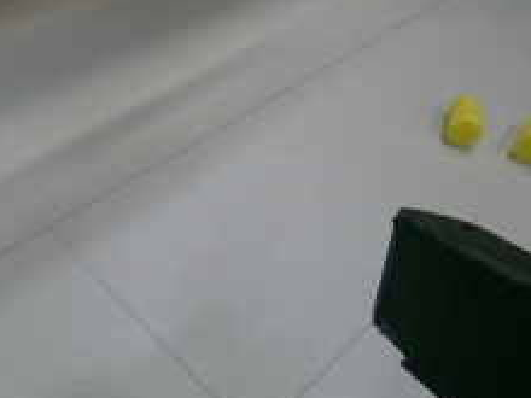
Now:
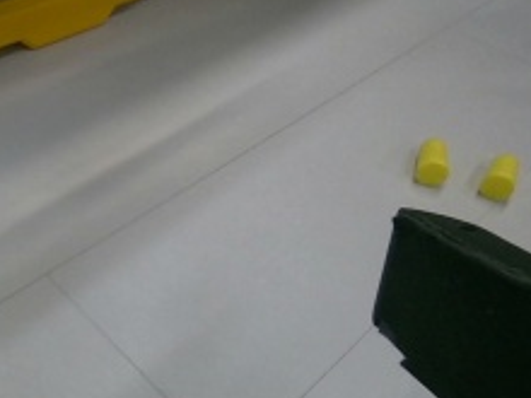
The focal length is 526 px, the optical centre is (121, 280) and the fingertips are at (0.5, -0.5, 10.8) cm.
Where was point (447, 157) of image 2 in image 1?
[480, 115]
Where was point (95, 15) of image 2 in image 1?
out of view
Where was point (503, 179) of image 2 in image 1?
out of view
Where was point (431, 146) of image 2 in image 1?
[463, 102]
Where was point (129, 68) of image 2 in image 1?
[135, 11]
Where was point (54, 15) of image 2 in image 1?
out of view
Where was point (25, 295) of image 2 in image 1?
[25, 249]
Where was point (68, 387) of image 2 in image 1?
[74, 350]
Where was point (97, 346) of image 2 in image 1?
[106, 306]
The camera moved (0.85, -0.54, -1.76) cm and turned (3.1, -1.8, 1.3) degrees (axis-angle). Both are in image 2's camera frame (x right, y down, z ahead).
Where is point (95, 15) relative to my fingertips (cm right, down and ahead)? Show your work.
Match in image 1: out of view, so can't triangulate
Depth: about 29.9 cm
Right of the camera = (x - centre x) * depth / focal length = (95 - 121) * 29.9 / 526 = -1.5 cm
Down from the camera = (y - centre y) * depth / focal length = (15 - 280) * 29.9 / 526 = -15.1 cm
From the fingertips = (right, down, depth) - fingertips = (-1.5, -15.1, 29.9) - (0.5, -0.5, 10.8) = (-2.0, -14.6, 19.1) cm
Is that point where the fingertips would close? no
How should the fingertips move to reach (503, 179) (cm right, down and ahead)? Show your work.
Match in image 1: out of view, so can't triangulate
Depth: about 22.2 cm
Right of the camera: about 16.3 cm
Down from the camera: about -4.3 cm
From the fingertips = (right, down, depth) - fingertips = (16.3, -4.3, 22.2) - (0.5, -0.5, 10.8) = (15.8, -3.8, 11.4) cm
Is that point where the fingertips would close? no
